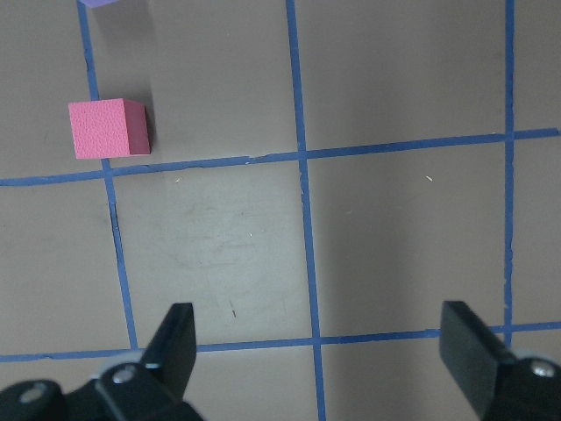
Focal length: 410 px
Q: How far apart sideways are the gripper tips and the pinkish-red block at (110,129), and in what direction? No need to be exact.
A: 21 cm left
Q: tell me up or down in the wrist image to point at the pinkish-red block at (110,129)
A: up
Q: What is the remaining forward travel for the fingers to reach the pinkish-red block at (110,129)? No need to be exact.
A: about 29 cm
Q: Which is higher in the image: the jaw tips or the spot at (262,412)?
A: the jaw tips
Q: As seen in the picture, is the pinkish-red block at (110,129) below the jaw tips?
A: no
